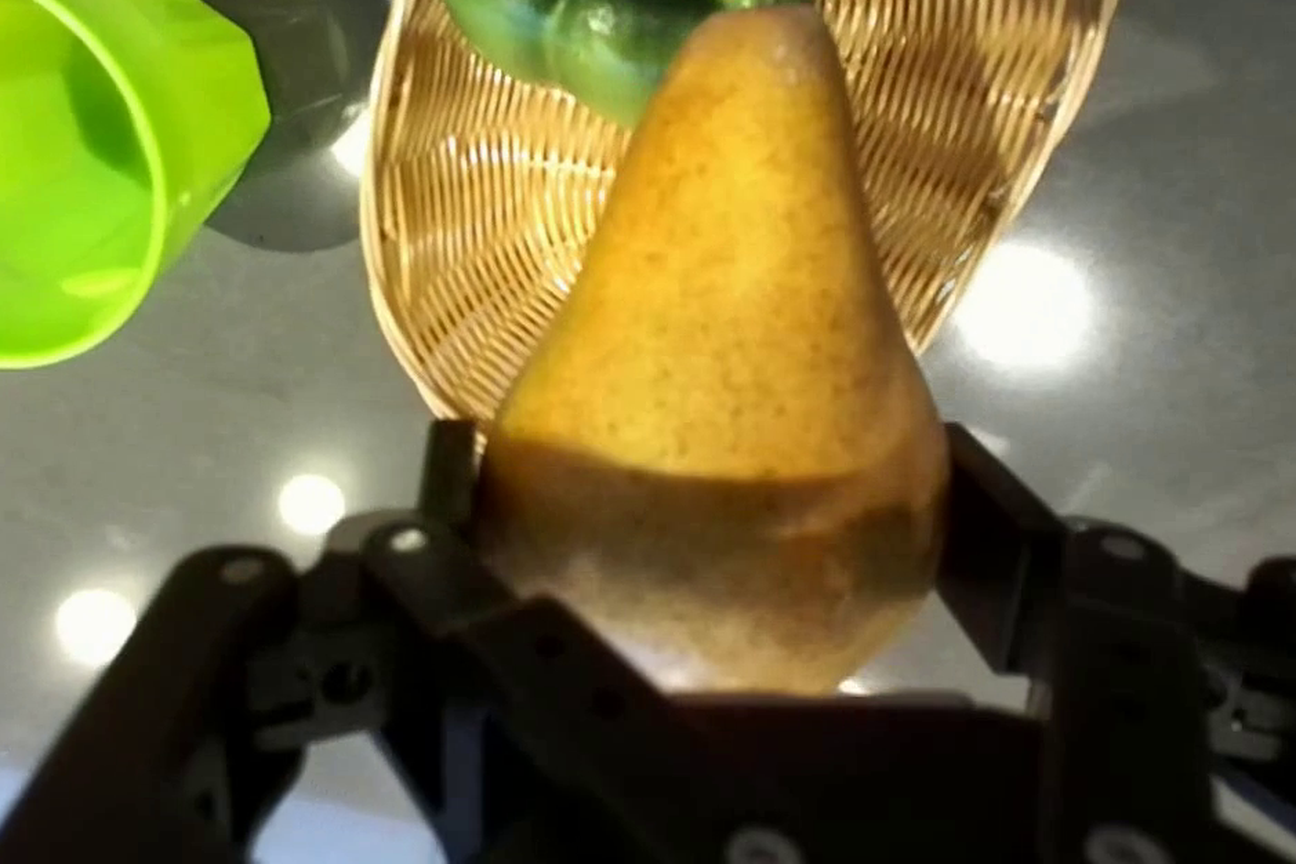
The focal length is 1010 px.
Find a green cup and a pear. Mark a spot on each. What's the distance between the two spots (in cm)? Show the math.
Green cup: pixel (13, 109), depth ≈ 28.8 cm
Pear: pixel (712, 489), depth ≈ 12.7 cm
Gap in the image plane ≈ 19.0 cm
Depth gap = 28.8 - 12.7 = 16.1 cm
Total distance = √(gap in the image plane² + depth gap²) = √(19.0² + 16.1²) = 24.9 cm
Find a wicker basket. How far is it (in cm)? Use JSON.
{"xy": [970, 26], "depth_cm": 26.8}
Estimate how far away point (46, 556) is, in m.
0.394
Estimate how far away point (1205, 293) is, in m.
0.316
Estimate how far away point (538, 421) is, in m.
0.139
